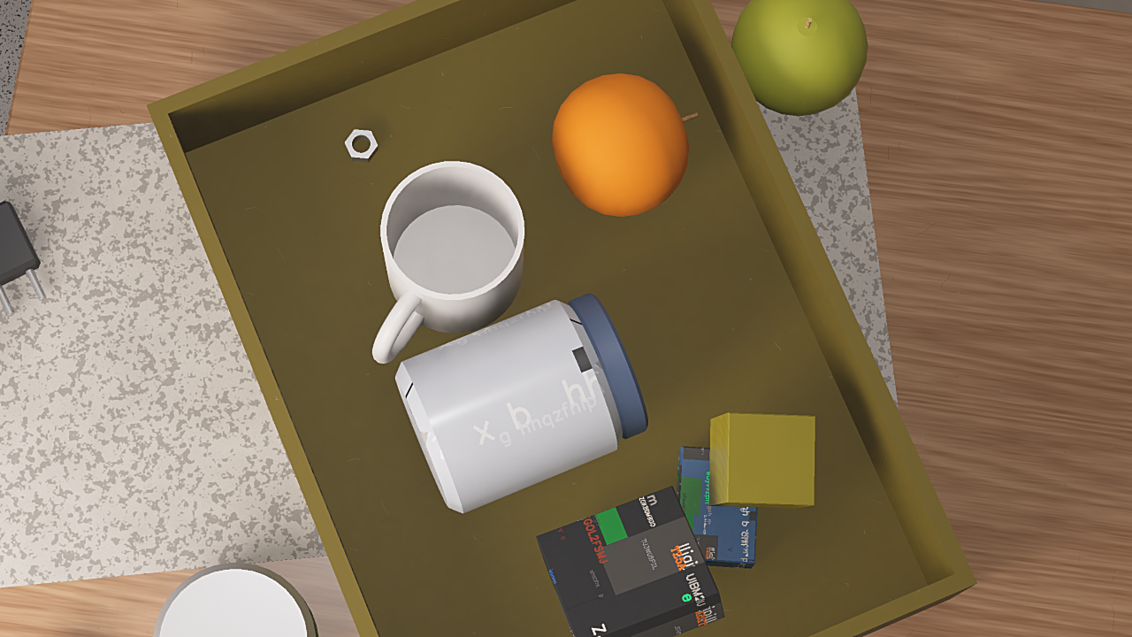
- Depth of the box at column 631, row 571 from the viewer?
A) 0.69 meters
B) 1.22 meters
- B
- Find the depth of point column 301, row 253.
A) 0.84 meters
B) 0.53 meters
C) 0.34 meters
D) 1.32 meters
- D
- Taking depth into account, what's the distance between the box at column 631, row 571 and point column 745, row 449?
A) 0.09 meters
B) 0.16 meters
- A
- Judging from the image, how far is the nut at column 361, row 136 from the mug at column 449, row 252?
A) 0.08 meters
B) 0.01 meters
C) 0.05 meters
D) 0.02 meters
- A
